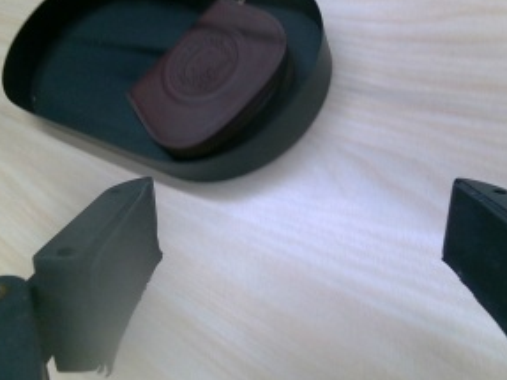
width check, the pouch vs 6.3 inches: is it wider
(Y/N) Answer: N
What's the distance to the pouch from the camera position, in inches? Just the number. Answer: 9.3
